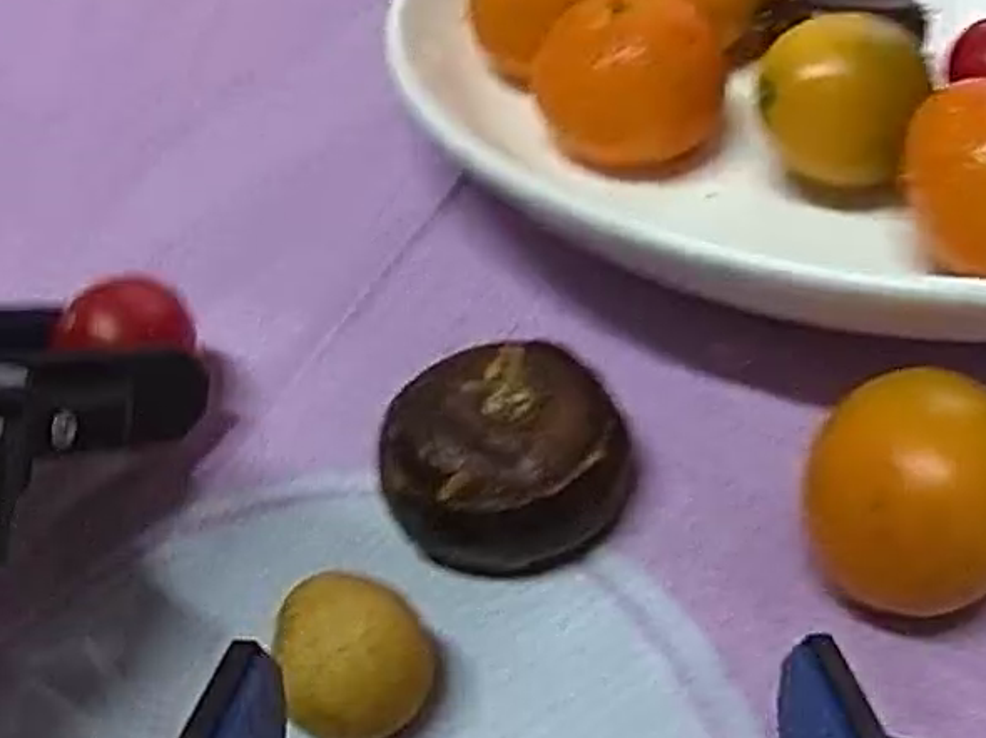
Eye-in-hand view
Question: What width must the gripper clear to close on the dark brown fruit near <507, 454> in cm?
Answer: Maybe 4 cm.

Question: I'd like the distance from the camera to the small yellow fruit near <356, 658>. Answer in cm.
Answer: Somewhere near 14 cm.

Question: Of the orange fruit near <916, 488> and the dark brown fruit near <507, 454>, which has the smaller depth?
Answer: I'd say the orange fruit.

